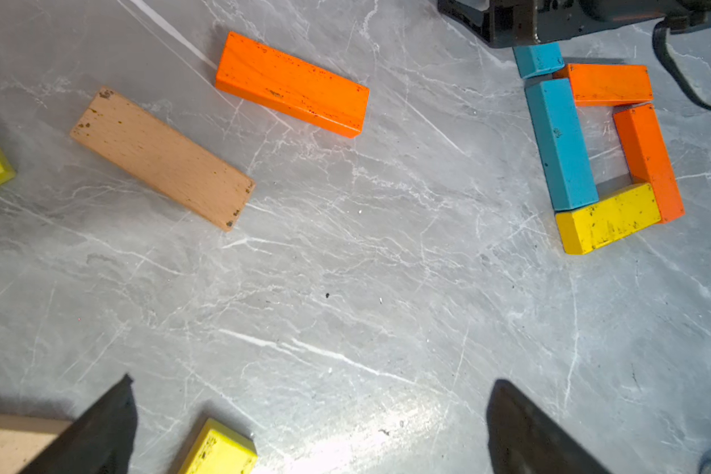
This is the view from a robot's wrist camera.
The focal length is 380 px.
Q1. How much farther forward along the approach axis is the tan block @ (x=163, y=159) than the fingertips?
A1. 116 millimeters

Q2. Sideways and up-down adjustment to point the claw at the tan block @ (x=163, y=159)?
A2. left: 76 millimeters / up: 13 millimeters

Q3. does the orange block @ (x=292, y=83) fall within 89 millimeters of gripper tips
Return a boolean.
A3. false

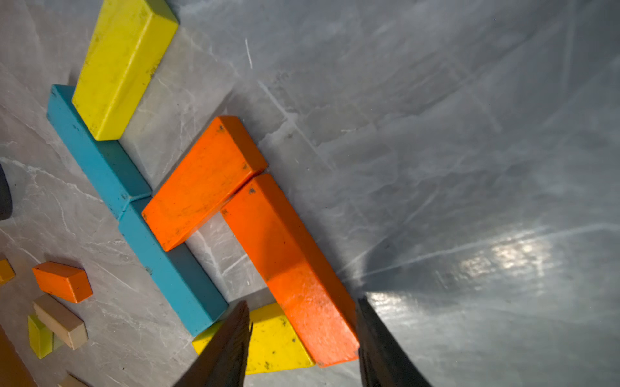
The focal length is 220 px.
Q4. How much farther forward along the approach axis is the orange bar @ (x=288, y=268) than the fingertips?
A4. 14 millimeters

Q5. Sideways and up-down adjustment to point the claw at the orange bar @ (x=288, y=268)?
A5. left: 8 millimeters / up: 11 millimeters

